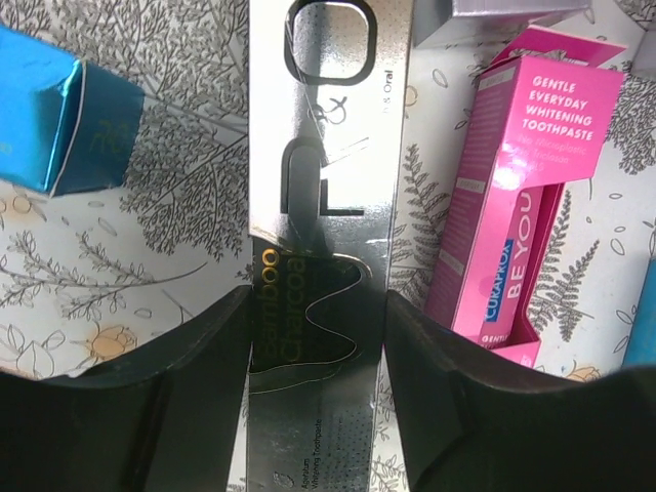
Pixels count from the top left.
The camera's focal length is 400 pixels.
the pink box at (x=545, y=101) L/R of the fingertips	Right.
the pink box at (x=545, y=101) depth estimate	129 millimetres.
fingers to the silver charcoal toothpaste box at (x=329, y=60) forward along the approach axis	34 millimetres.
